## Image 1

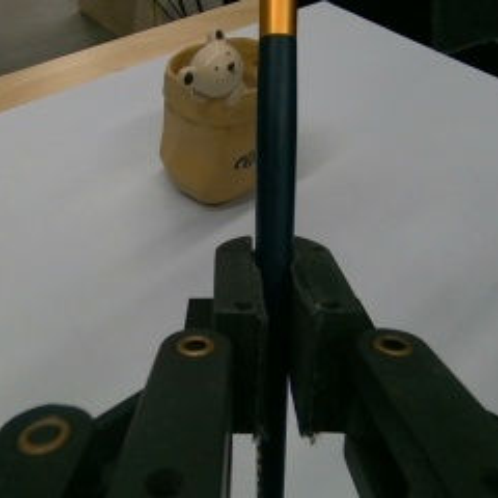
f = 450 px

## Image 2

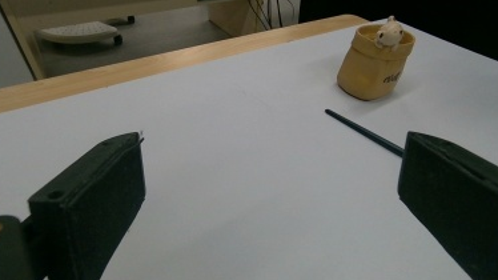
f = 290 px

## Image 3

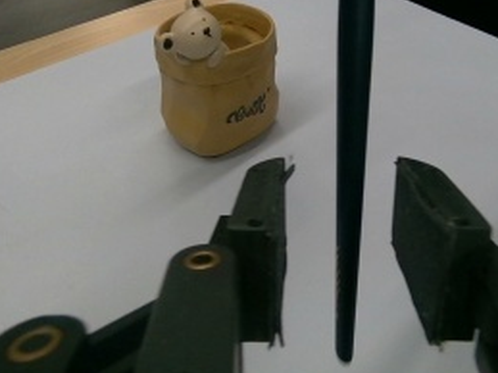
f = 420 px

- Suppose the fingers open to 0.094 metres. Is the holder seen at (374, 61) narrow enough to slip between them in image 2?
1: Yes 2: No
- 1: Yes
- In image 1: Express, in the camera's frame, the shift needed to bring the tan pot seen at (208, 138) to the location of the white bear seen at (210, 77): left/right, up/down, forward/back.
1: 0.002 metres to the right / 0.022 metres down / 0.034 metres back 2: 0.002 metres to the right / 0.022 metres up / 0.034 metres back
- 2: 0.002 metres to the right / 0.022 metres up / 0.034 metres back
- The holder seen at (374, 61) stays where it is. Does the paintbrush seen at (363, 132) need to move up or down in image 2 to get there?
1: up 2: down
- 1: up
